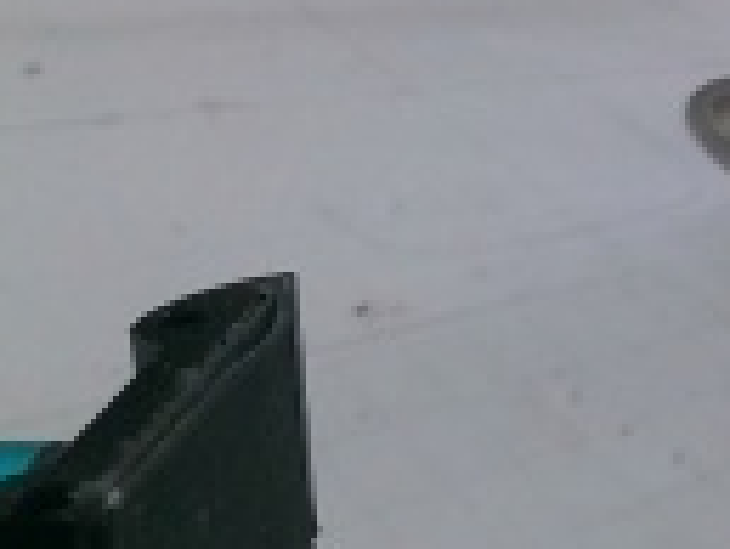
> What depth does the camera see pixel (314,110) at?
41.9 centimetres
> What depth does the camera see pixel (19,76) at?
40.8 centimetres
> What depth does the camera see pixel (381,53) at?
47.4 centimetres
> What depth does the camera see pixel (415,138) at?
41.5 centimetres
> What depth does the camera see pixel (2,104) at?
38.9 centimetres
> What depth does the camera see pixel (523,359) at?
31.4 centimetres
